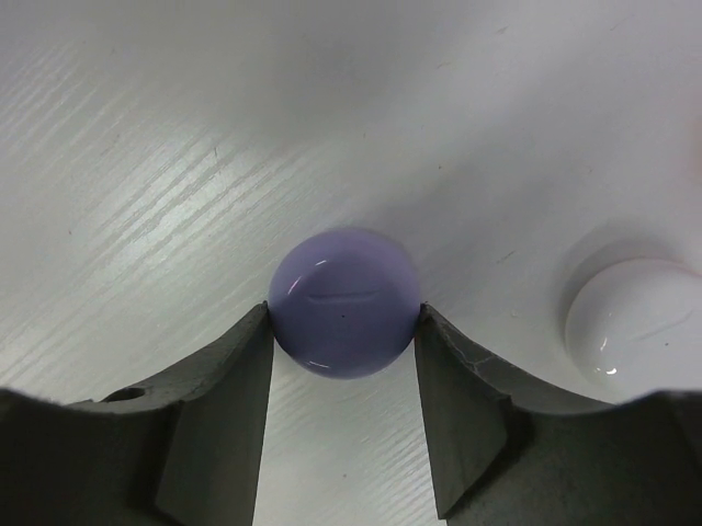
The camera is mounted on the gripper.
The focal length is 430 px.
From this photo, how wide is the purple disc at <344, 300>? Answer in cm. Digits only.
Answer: 4.8
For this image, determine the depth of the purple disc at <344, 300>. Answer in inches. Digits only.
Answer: 5.1
